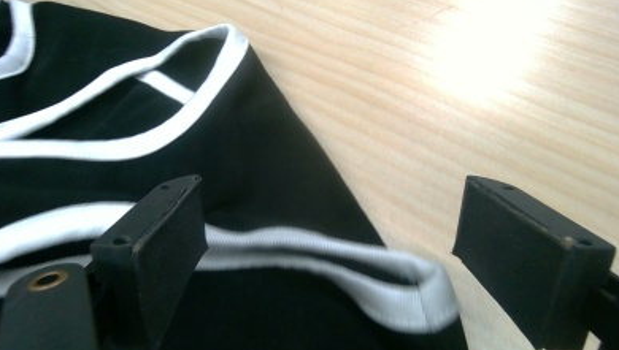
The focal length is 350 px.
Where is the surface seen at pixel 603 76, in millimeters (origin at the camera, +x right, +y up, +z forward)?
(144, 48, 171)

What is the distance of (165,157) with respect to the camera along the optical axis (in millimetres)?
142

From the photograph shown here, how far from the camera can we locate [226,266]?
4.37 inches

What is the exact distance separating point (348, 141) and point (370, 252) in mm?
67

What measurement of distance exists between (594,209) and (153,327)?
16.1 cm

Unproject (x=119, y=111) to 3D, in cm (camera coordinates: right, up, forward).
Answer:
(-9.4, 3.1, 16.7)

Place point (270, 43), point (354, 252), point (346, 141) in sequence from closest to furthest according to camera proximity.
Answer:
point (354, 252)
point (346, 141)
point (270, 43)

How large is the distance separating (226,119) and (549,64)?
16.5 centimetres

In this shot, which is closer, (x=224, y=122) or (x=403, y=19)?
(x=224, y=122)

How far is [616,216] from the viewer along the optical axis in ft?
0.448

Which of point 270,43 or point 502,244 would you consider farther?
point 270,43

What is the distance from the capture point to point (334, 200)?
132mm

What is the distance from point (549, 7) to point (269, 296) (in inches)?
8.75

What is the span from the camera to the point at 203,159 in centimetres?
14.0

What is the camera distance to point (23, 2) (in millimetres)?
220

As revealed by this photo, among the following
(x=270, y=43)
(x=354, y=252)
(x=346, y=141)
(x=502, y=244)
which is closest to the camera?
(x=502, y=244)

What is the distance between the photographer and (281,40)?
0.655 feet

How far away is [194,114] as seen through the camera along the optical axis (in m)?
0.156

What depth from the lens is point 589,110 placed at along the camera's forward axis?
16.2 centimetres

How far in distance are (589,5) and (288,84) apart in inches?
6.97

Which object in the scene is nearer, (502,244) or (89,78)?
(502,244)

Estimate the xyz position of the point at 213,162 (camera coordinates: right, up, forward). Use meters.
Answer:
(-0.039, 0.005, 0.138)

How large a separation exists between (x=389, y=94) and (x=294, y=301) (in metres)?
0.116
